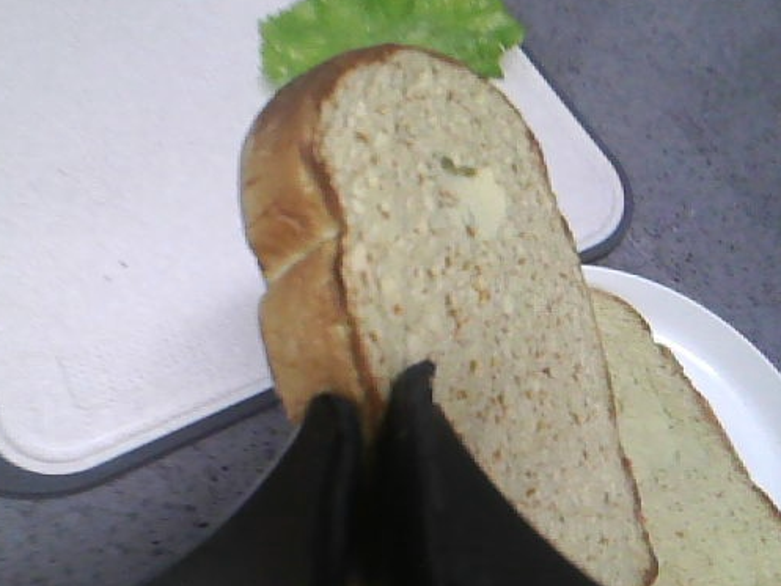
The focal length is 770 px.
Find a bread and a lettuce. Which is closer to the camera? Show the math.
Bread: at (407, 233), depth ≈ 13.5 cm
Lettuce: at (442, 10), depth ≈ 40.1 cm
Comparison: 13.5 < 40.1
Closer to the camera: bread
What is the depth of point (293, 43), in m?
0.389
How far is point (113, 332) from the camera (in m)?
0.302
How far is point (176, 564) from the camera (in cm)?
7.2
